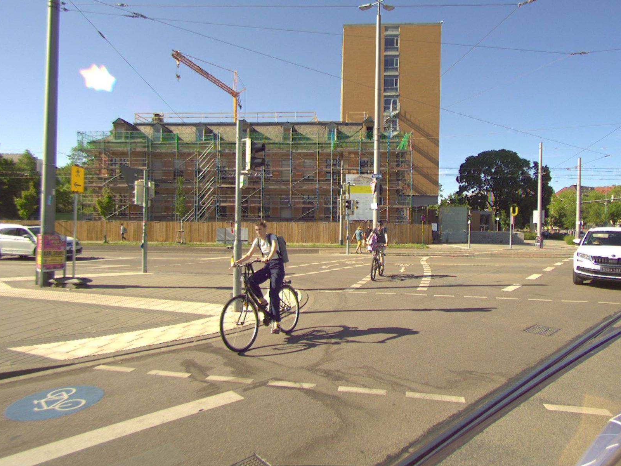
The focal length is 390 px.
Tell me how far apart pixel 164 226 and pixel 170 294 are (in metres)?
33.1

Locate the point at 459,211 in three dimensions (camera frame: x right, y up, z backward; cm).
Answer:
(1758, 246, -4519)

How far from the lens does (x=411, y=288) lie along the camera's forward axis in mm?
10050

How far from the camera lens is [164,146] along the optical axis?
150 feet

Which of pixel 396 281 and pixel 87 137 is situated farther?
pixel 87 137

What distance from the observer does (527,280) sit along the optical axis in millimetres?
11300

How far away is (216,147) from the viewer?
45.4 metres

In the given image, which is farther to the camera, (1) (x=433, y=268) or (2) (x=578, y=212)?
(2) (x=578, y=212)

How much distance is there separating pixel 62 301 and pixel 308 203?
144 feet

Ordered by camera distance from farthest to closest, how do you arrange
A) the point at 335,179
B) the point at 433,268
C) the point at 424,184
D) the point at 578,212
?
the point at 424,184, the point at 578,212, the point at 335,179, the point at 433,268

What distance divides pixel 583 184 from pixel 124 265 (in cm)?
5356

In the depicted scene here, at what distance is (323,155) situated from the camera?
44.4 metres

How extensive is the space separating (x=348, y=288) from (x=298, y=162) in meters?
35.8

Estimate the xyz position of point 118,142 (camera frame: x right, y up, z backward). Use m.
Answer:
(-22.24, 10.10, -44.84)

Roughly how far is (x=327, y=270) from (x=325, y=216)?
30531 mm

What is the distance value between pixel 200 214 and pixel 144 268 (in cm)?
3189

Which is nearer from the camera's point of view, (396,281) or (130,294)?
(130,294)

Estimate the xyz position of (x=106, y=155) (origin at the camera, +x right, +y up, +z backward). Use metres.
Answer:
(-24.00, 8.82, -45.43)

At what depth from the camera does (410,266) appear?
15374 mm

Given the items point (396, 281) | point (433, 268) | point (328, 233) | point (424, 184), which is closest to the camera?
point (396, 281)

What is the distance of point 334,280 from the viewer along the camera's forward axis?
11886 millimetres

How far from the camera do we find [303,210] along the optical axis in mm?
50929

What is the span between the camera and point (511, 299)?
8.56 metres
